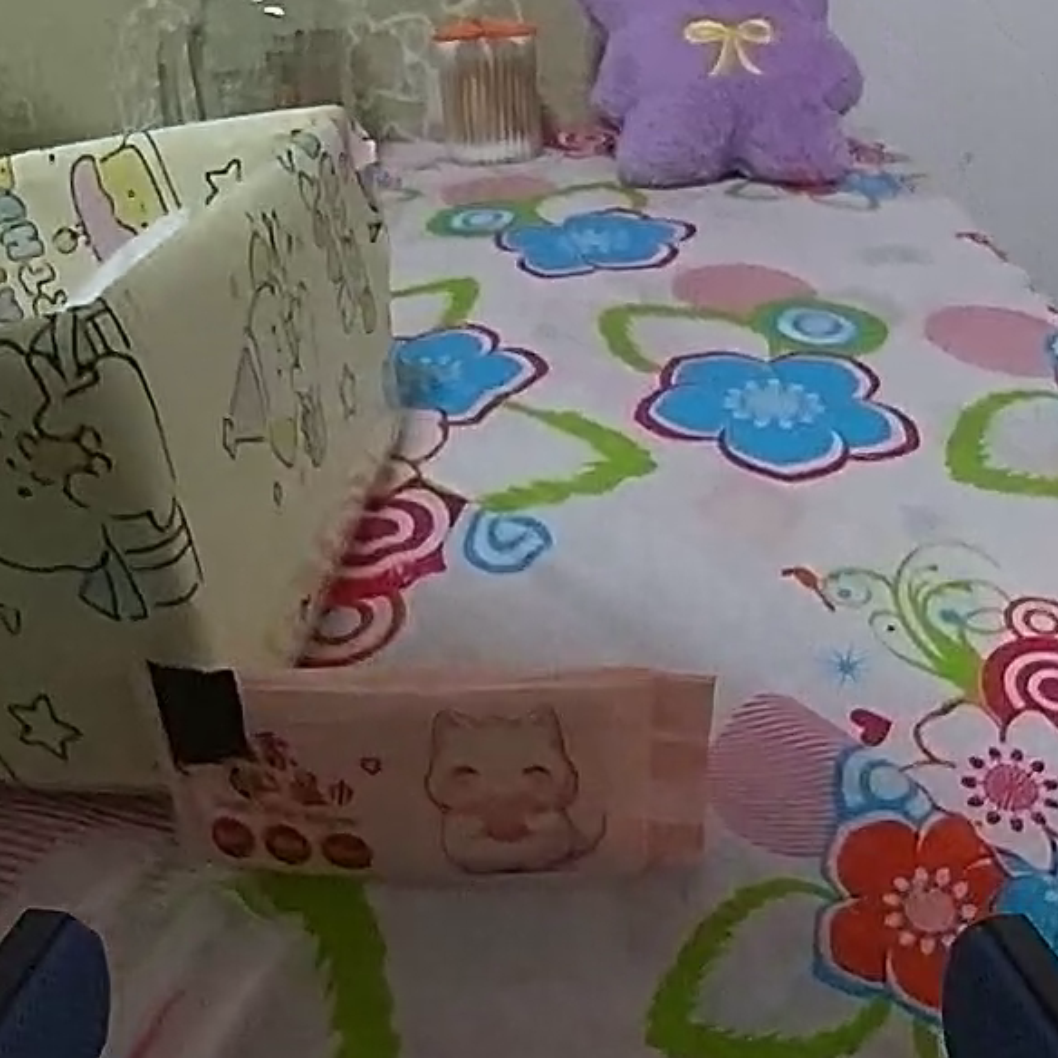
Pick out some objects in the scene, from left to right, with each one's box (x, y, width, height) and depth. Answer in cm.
1. pink tissue pack: [152, 668, 562, 214]; 17.7 cm
2. cotton swab container: [426, 18, 116, 145]; 57.1 cm

